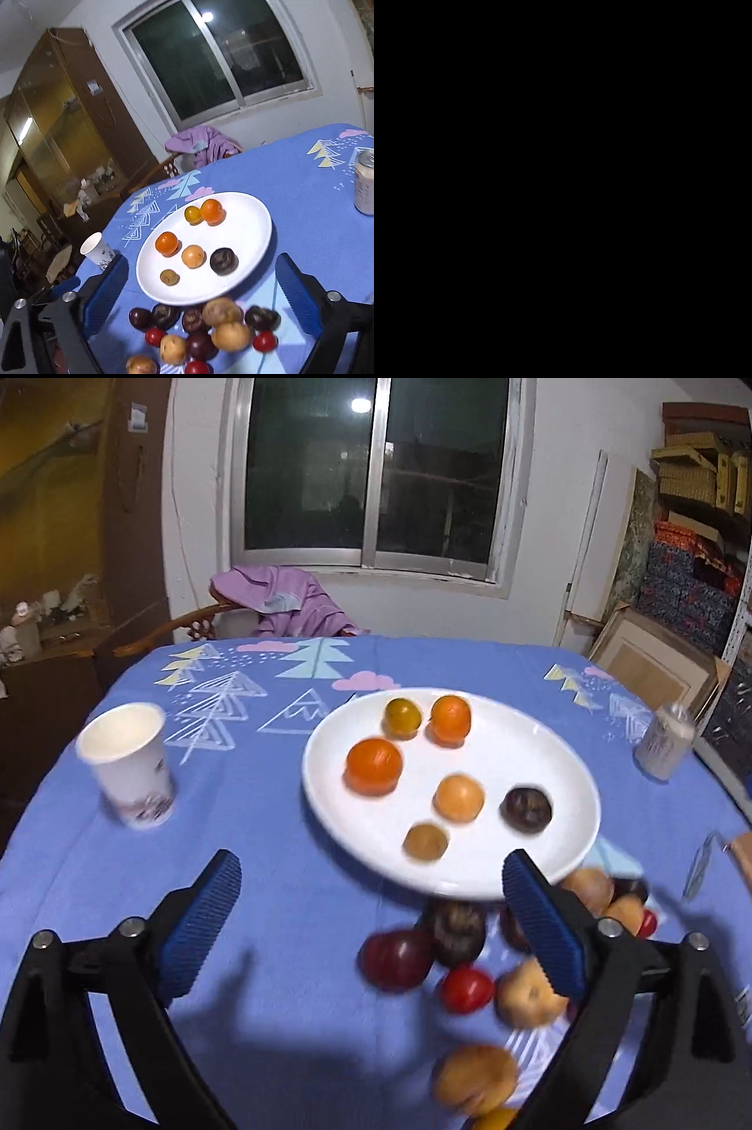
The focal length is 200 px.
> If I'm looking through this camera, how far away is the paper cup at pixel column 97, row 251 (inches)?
roughly 16.1 inches
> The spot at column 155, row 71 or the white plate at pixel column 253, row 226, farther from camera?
the spot at column 155, row 71
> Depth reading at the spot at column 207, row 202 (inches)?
roughly 15.1 inches
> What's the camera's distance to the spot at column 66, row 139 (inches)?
roughly 54.4 inches
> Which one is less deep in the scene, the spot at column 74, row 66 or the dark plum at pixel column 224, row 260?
the dark plum at pixel column 224, row 260
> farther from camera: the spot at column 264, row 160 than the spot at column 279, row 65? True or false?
false
